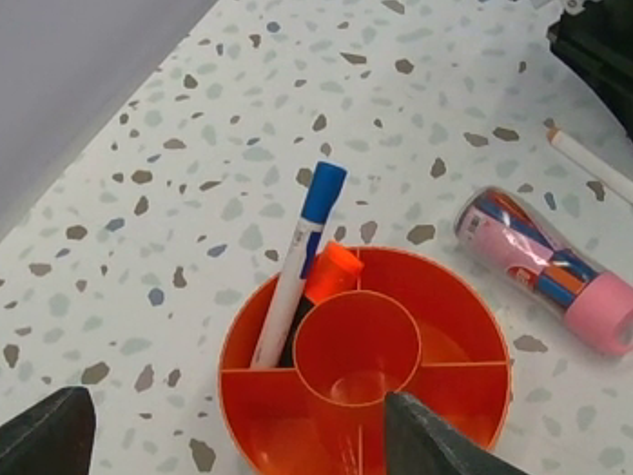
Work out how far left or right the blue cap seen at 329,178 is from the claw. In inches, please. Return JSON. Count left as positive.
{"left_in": -1.5}
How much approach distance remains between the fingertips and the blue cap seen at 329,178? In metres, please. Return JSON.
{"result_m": 0.209}
